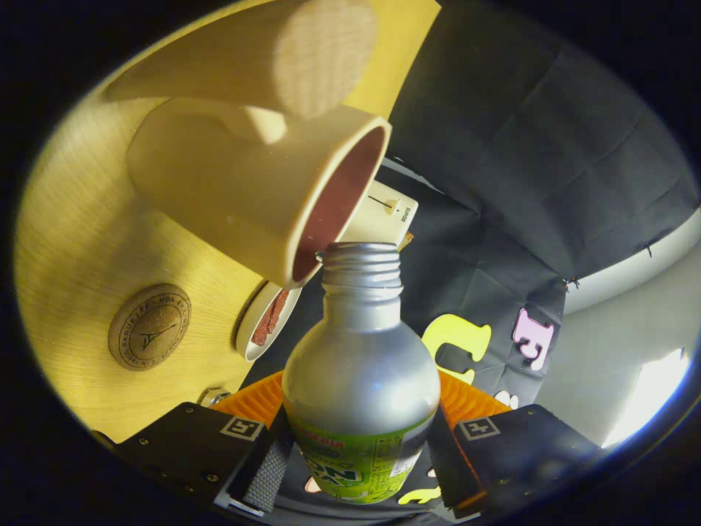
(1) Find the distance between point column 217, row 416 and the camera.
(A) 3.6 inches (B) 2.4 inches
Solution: B
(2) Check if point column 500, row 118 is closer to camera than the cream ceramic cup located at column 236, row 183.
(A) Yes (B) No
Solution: B
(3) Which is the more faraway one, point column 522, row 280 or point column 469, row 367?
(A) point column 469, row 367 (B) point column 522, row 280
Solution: B
